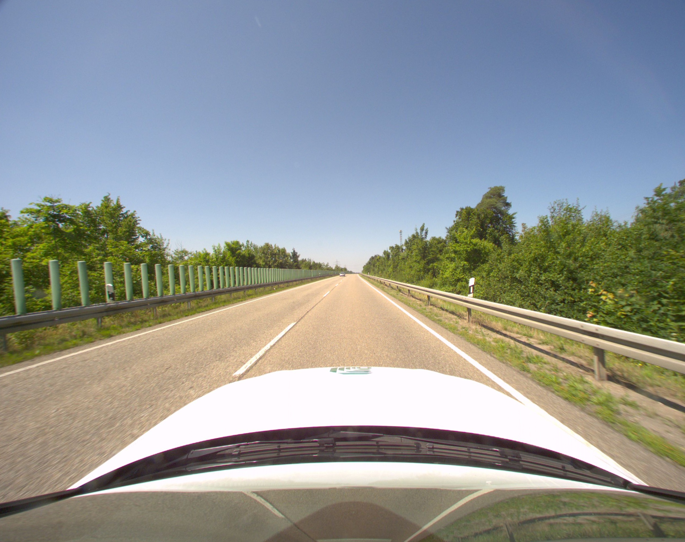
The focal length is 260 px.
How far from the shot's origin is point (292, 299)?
14346mm

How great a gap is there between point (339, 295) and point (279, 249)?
3530cm

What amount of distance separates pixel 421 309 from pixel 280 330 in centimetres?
569

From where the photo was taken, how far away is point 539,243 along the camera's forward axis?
9.16m

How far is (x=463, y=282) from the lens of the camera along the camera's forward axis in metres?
14.4

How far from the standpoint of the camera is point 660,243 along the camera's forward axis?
6636 millimetres

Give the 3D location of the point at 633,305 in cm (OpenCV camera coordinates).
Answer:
(692, 86, 621)

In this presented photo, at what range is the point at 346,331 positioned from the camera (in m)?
6.57

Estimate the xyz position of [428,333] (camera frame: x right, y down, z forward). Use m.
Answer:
(2.00, 1.55, 6.31)

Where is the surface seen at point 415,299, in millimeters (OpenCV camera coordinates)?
(3554, 1544, 13292)

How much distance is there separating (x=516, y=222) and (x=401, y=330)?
56328 millimetres

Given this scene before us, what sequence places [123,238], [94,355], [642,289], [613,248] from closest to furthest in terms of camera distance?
[94,355]
[642,289]
[613,248]
[123,238]

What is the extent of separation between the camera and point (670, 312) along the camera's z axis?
5.57m

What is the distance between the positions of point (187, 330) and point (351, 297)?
29.7ft

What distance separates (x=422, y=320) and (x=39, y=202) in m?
16.1

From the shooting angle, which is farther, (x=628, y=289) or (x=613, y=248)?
(x=613, y=248)

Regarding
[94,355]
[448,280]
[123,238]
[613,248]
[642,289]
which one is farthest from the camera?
[123,238]

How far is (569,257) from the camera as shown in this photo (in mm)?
8059

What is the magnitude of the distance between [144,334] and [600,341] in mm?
9266

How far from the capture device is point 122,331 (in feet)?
22.4

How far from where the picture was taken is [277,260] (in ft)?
150

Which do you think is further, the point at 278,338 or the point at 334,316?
the point at 334,316

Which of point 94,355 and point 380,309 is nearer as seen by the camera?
point 94,355
